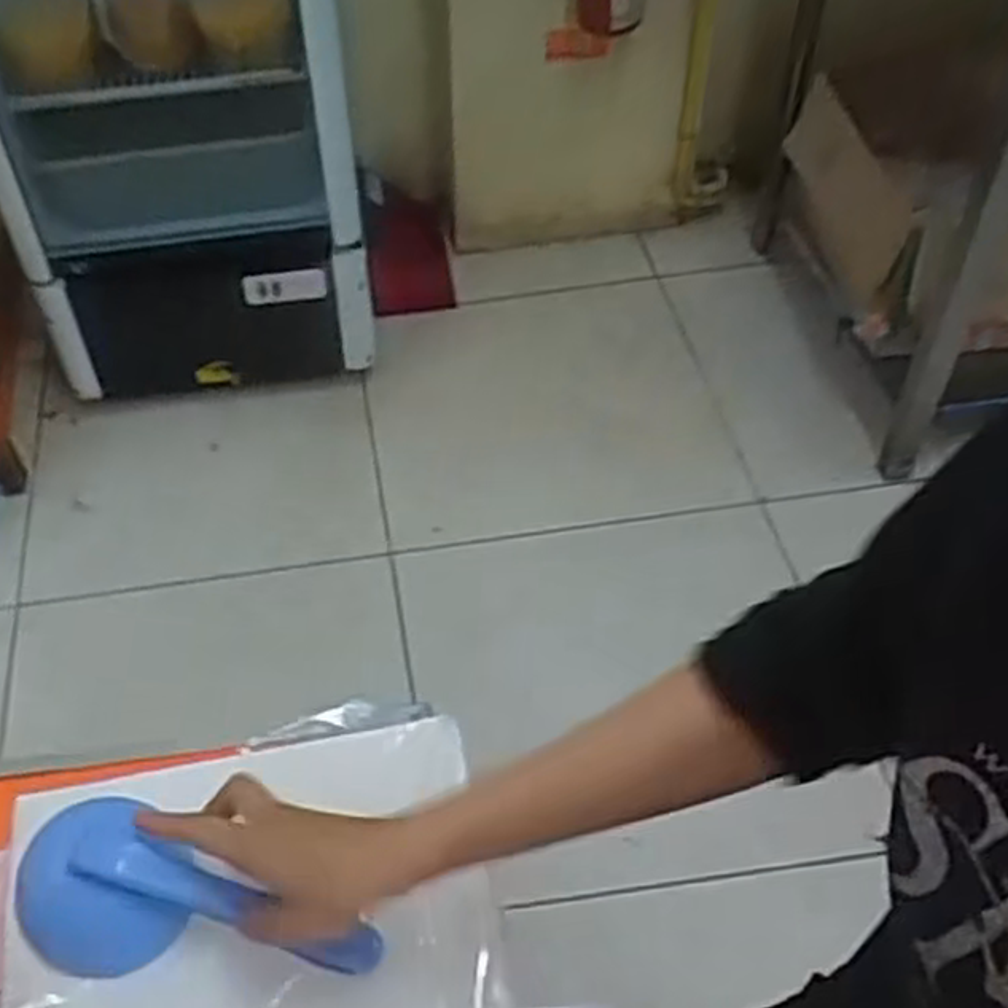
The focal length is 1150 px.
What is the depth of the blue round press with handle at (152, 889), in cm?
61.2
